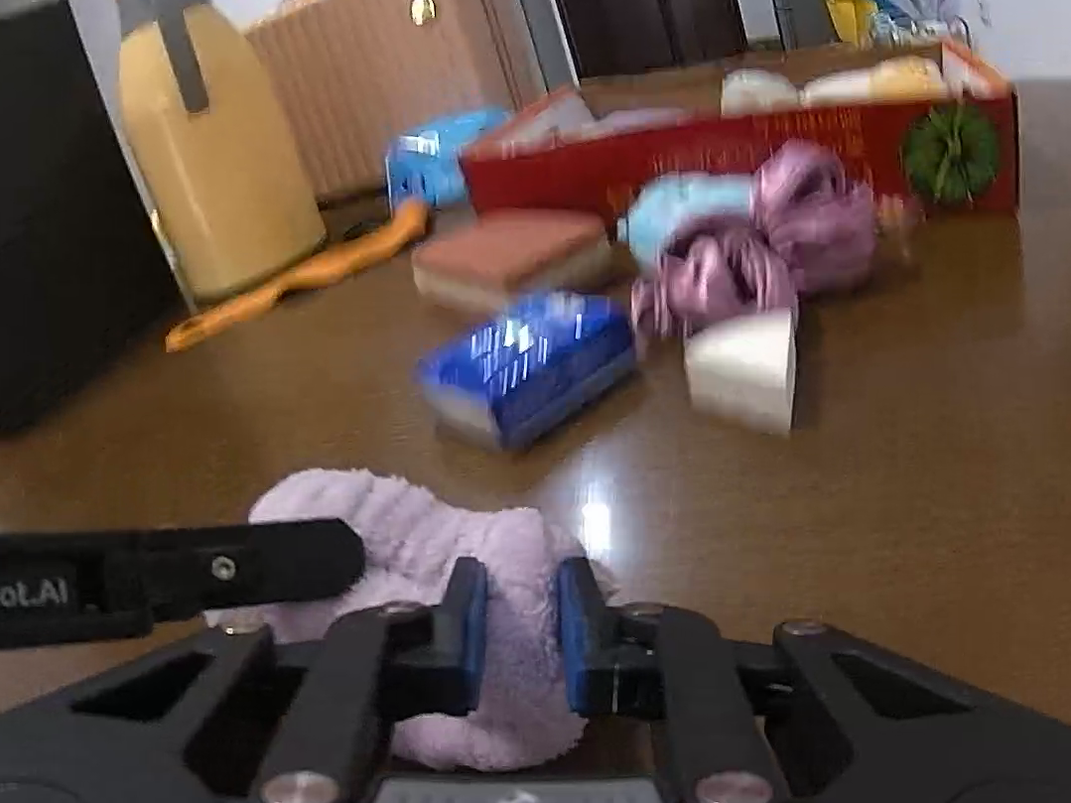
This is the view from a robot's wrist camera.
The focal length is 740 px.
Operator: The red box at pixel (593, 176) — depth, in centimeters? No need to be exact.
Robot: 42 centimeters
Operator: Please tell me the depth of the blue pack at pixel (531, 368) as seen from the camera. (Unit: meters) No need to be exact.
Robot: 0.27 meters
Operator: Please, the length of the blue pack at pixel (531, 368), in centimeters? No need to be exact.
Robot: 8 centimeters
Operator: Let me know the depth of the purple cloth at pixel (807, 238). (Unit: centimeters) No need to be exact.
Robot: 29 centimeters
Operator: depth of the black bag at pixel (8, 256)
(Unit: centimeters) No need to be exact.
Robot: 48 centimeters
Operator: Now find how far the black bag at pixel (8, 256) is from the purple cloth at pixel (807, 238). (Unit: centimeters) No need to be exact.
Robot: 57 centimeters
